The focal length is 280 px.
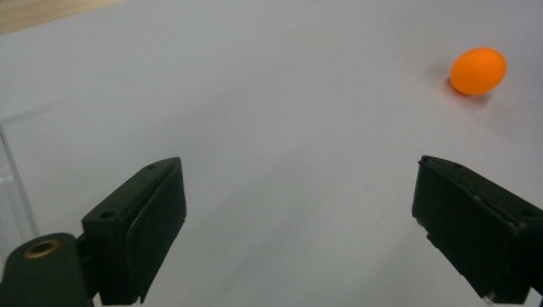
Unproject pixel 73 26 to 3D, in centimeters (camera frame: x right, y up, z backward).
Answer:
(-18.8, 12.1, -26.2)

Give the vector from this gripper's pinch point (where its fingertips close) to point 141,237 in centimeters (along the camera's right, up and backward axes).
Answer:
(-4.2, -1.4, 4.4)

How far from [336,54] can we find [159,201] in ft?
0.794

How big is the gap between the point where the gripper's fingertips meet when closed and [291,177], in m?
0.084

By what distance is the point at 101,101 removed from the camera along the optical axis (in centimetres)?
21.8

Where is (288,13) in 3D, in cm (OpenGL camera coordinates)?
(1.8, 15.2, -30.0)

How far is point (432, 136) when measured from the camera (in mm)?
228

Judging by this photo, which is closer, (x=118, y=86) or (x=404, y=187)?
(x=404, y=187)

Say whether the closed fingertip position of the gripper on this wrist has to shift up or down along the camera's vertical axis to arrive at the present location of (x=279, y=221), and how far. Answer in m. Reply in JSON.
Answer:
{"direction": "down", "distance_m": 0.037}

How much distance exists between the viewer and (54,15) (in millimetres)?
273

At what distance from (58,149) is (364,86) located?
247mm

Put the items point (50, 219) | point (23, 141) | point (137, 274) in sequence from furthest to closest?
point (23, 141), point (50, 219), point (137, 274)

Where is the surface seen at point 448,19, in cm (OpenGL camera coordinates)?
(20.5, 15.6, -32.0)

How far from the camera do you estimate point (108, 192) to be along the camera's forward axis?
0.590 feet

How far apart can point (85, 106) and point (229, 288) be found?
0.575 ft

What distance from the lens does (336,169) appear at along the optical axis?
8.01 inches

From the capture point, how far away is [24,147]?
192 millimetres

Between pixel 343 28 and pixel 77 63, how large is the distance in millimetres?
256

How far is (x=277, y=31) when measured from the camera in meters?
0.283

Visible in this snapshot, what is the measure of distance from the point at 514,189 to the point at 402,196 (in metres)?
0.090

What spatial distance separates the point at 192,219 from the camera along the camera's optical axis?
176 millimetres

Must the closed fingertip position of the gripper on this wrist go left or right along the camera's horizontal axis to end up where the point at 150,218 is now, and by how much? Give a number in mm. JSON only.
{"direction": "left", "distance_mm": 42}

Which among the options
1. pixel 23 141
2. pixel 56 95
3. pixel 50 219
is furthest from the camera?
pixel 56 95

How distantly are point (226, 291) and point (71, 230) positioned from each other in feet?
0.329

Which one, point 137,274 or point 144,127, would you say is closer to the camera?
point 137,274

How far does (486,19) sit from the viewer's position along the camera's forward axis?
326 millimetres

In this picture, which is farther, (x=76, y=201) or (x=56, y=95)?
(x=56, y=95)
